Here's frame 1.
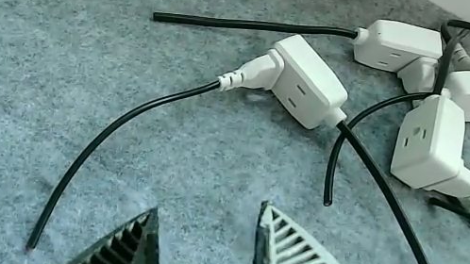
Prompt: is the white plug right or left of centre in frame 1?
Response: right

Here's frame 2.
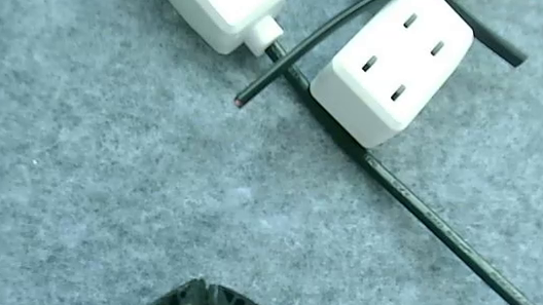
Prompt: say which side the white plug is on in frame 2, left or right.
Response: right

